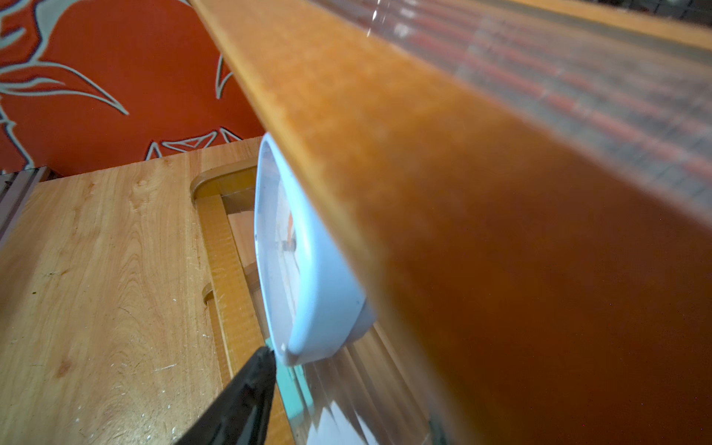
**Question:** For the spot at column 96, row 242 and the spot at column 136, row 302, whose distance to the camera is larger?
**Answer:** the spot at column 96, row 242

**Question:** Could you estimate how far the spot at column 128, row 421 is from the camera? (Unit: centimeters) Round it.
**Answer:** 24 centimetres

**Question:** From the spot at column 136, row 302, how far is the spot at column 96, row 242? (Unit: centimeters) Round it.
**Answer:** 14 centimetres

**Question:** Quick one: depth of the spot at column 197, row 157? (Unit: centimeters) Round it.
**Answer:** 50 centimetres

